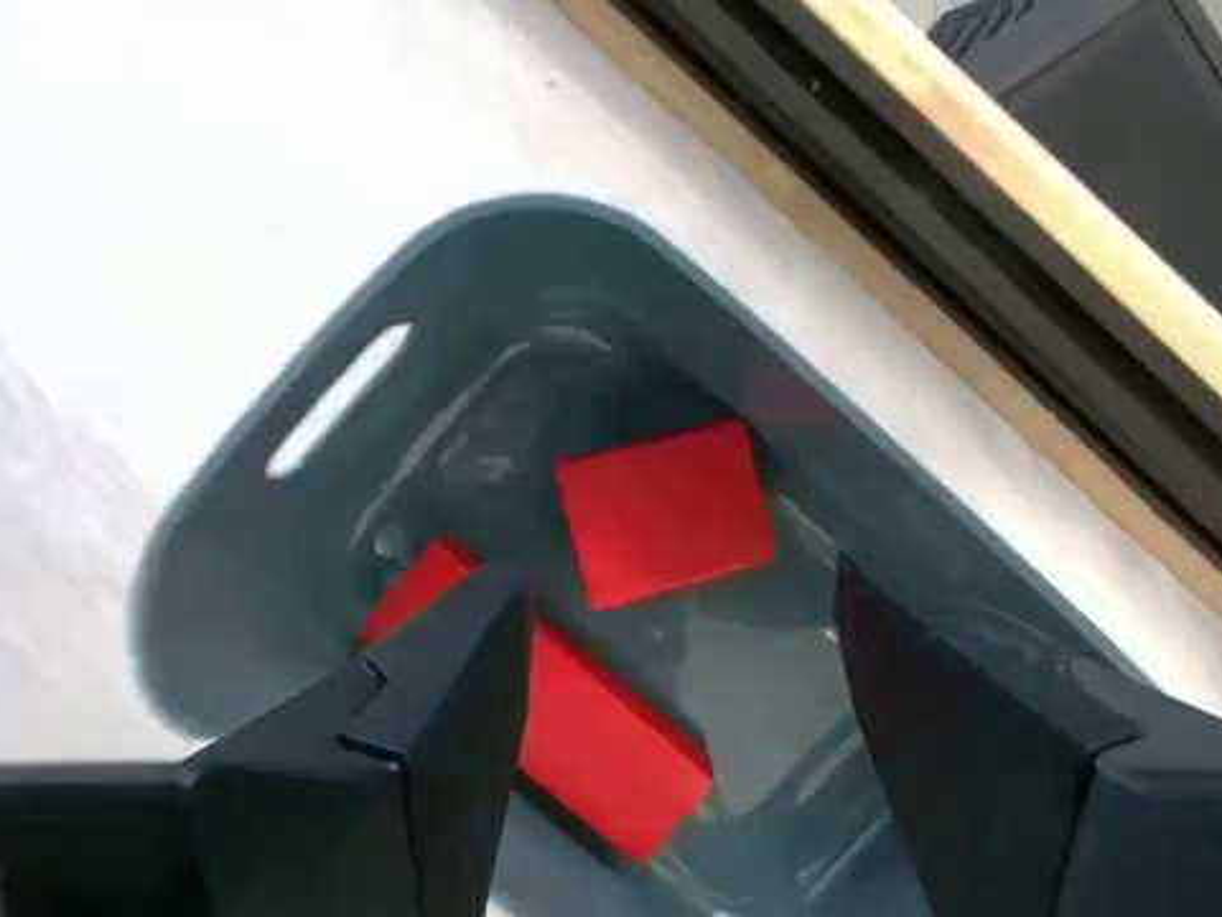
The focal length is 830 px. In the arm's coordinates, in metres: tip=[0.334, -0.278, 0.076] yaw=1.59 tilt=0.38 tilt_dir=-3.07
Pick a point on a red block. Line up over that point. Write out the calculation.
Red block: pixel (663, 497)
Going straight down, the gripper lands at: (684, 552)
Gap right in the picture ≈ -0.005 m
Gap up in the picture ≈ 0.010 m
Picture right, in the arm's axes = (cos(yaw), sin(yaw)) = (cos(1.59), sin(1.59)) = (-0.019, 1.000)
Picture up, in the arm's axes = (-sin(yaw), cos(yaw)) = (-1.000, -0.019)
Move = gap right · picture right + gap up · picture up = -0.005 · (-0.019, 1.000) + 0.010 · (-1.000, -0.019) = (-0.010, -0.005) m
New position = tip + move = (0.334, -0.278) + (-0.010, -0.005) = (0.324, -0.283) m
Length of the move = √((-0.010)² + (-0.005)²) = 0.011 m
Already lined up (within 0.02 m)? 0.011 < 0.02, so yes
